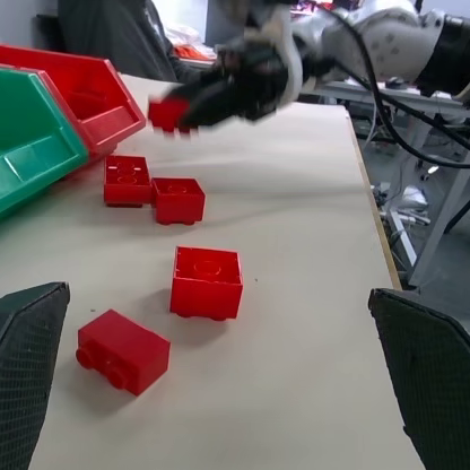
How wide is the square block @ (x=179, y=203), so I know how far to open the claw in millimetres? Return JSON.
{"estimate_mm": 34}
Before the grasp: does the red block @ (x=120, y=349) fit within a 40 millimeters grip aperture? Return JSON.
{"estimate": true}
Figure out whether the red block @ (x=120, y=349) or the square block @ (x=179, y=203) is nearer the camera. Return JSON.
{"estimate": "red block"}
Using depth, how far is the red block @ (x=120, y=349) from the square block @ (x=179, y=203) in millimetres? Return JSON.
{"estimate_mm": 148}
